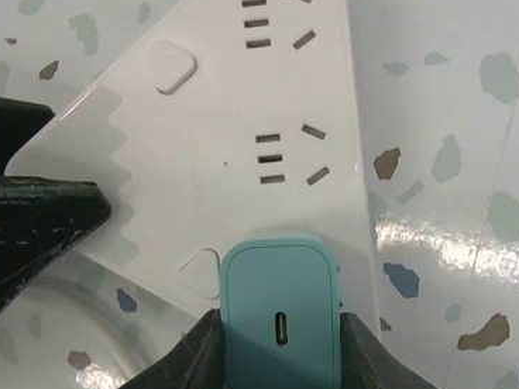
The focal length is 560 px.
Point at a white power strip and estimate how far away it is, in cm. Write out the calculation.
Pixel: (216, 136)
Opposite edges: (15, 155), (357, 118)
Span in pixels = sqrt((357 - 15)^2 + (155 - 118)^2) = 344 px
Actual span: about 10.9 cm
Depth = focal length * actual span / span in pixels = 560 * 10.9 / 344 = 17.7 cm
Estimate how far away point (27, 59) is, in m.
0.233
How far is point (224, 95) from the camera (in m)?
0.171
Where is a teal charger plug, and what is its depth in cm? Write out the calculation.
Pixel: (279, 281)
Opposite edges: (224, 328), (338, 326)
Span in pixels = sqrt((338 - 224)^2 + (328 - 326)^2) = 114 px
Actual span: about 2.6 cm
Depth = focal length * actual span / span in pixels = 560 * 2.6 / 114 = 12.8 cm
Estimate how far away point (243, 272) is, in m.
0.127
